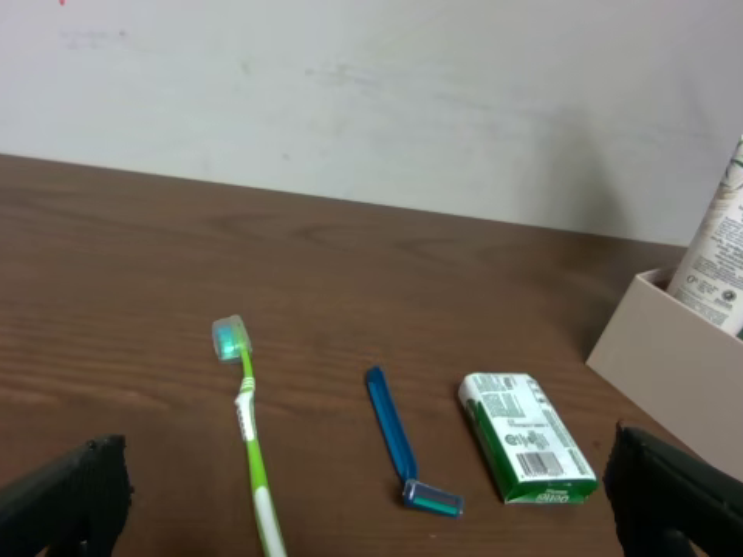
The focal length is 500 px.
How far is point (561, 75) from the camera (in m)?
0.564
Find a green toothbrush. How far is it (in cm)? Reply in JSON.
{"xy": [232, 345], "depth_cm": 34.4}
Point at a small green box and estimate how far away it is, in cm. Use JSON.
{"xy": [542, 471], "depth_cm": 28.6}
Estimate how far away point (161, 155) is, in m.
0.563
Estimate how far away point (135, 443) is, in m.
0.277
